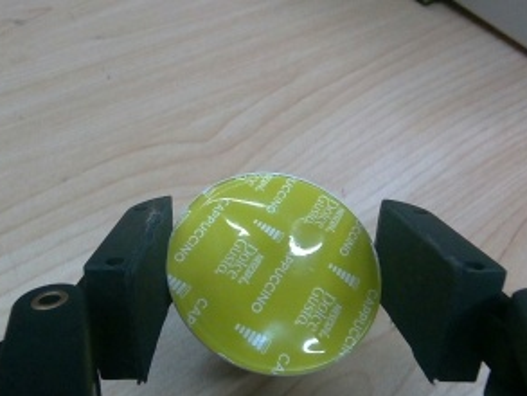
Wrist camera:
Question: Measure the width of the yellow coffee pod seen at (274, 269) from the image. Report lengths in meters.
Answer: Around 0.05 meters, I'd say.

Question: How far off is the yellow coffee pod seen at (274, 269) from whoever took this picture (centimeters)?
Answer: I'd say 8 centimeters.

